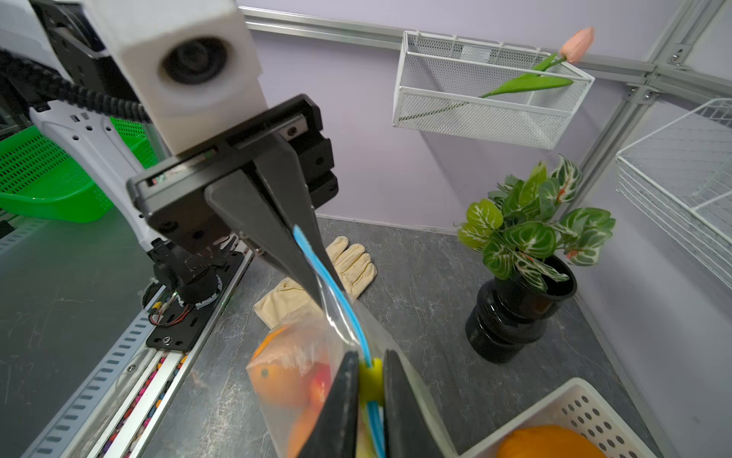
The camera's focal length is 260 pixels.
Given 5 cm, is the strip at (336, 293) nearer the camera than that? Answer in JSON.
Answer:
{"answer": false}
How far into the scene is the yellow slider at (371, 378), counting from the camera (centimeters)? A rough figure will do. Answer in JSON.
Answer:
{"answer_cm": 8}
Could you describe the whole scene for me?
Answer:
Two robot grippers are working at a clear bag with a blue seal and a yellow slider, with orange and red round items inside. Behind it on the grey surface are a cream-coloured glove and a leafy plant in a shiny black pot, while a white mesh basket holding a pink tulip hangs on the pale wall. A green basket sits at the left, and a white container with something orange in it is at the lower right.
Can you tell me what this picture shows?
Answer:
A robot gripper holds the blue-edged top of a clear bag with orange and red round items inside, above a dark grey surface with a glove and a potted plant on it.
